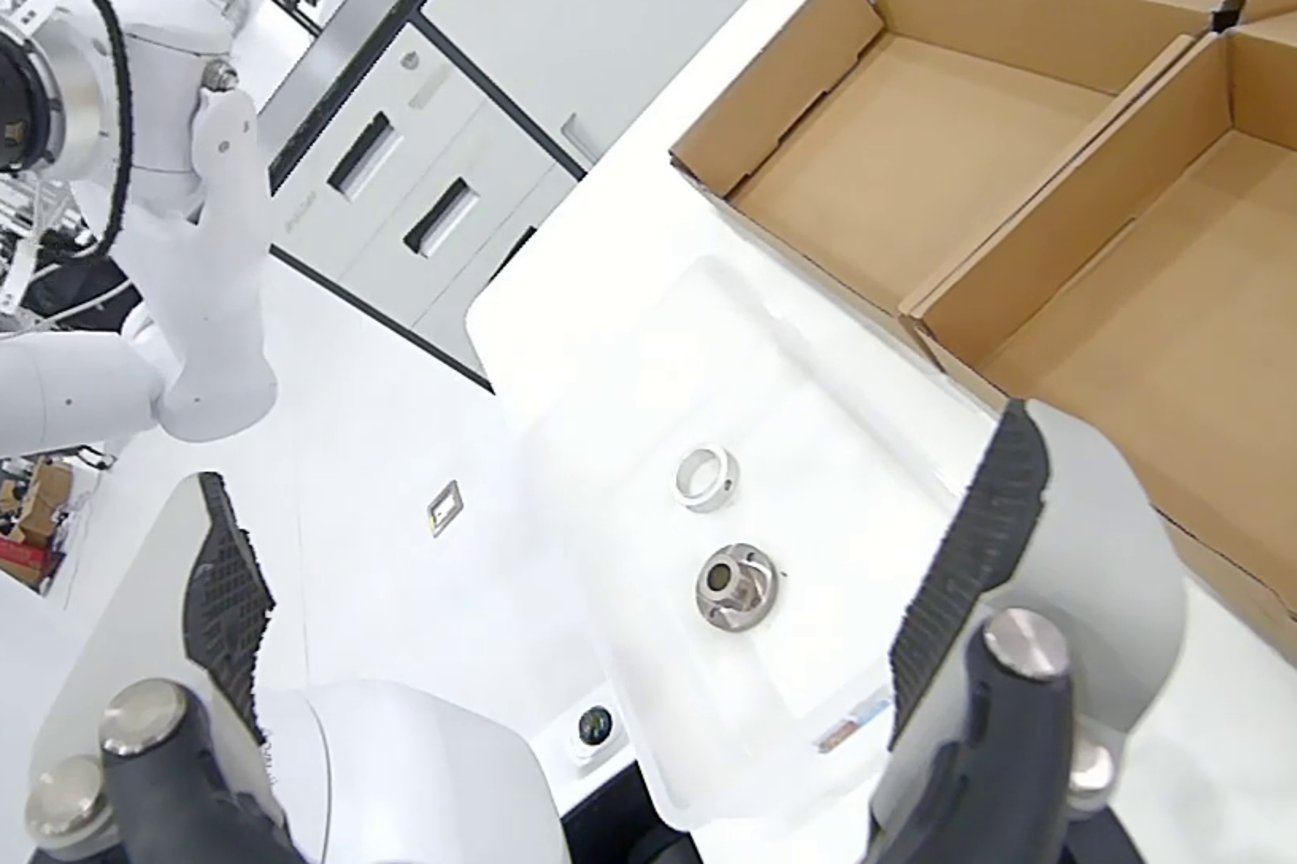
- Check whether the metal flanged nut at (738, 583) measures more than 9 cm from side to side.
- No
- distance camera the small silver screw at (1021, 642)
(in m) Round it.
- 0.07 m
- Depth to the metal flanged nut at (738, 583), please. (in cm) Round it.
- 46 cm
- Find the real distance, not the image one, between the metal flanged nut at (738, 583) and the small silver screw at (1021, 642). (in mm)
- 397 mm
